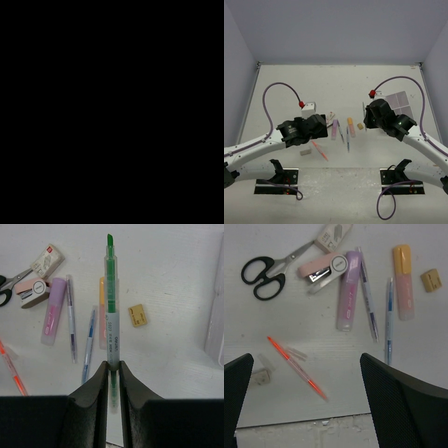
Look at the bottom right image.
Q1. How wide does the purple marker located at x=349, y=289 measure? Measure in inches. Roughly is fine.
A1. Width-wise, the purple marker located at x=349, y=289 comes in at 1 inch.

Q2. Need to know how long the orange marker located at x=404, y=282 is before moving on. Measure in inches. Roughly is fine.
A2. In the real world, the longest dimension of the orange marker located at x=404, y=282 is about 5 inches.

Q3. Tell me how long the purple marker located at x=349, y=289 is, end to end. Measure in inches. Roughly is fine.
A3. The estimated length of the purple marker located at x=349, y=289 is 5 inches.

